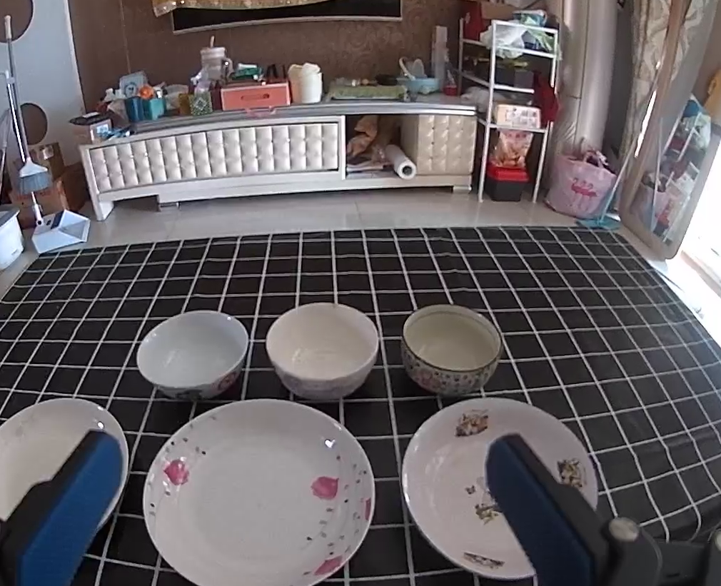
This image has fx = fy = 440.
Pixel x=573, y=475 lies at roughly 0.331 m from the camera.
The distance from the camera to pixel x=593, y=233 is 0.758 m.
The depth at pixel x=106, y=357 is 0.456 m.
